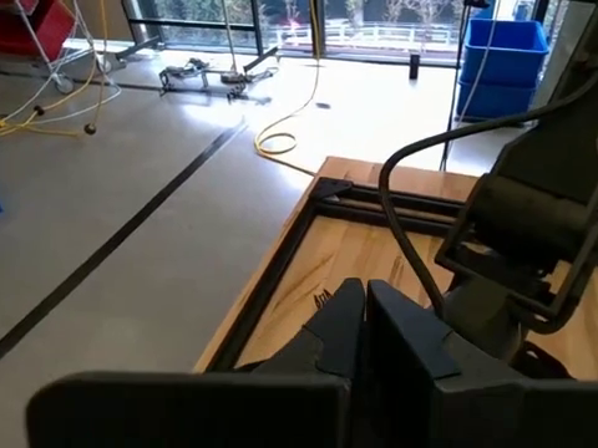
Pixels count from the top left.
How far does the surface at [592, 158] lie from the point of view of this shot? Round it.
23 cm

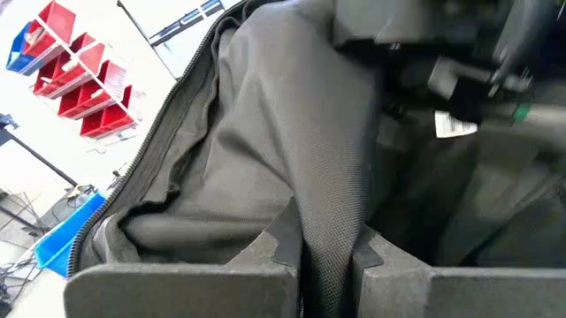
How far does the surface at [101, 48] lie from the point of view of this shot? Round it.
307 cm

